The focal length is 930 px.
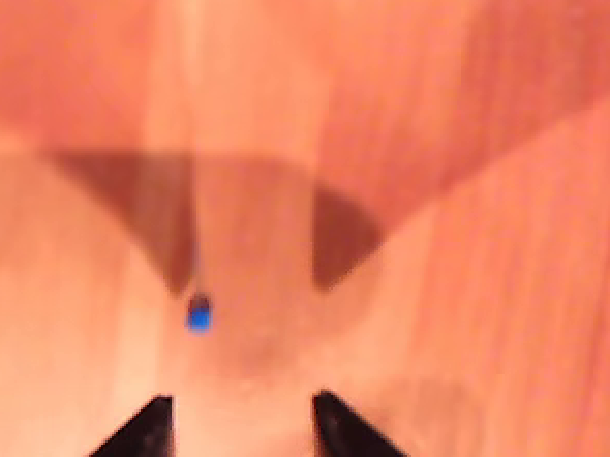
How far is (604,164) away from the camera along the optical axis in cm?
15.0

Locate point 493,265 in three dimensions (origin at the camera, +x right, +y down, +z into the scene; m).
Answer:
(0.030, 0.006, 0.153)

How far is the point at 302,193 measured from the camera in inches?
5.78

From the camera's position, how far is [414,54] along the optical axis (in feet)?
0.469

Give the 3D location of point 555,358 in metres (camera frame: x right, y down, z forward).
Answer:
(0.040, 0.021, 0.158)

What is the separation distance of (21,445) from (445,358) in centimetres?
7.2

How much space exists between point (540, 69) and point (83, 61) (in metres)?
0.069

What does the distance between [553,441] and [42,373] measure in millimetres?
86

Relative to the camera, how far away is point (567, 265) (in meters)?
0.154

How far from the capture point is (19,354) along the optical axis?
150 mm

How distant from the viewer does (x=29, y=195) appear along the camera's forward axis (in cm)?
14.3

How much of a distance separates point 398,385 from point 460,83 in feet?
0.164

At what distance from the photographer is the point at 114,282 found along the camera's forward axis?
0.148 meters

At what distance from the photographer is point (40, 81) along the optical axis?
0.455 ft

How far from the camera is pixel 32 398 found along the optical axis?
0.152 metres

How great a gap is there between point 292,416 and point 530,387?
0.129 feet

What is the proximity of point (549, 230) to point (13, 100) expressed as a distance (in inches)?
3.38

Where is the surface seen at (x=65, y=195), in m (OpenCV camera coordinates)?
(-0.038, -0.005, 0.144)
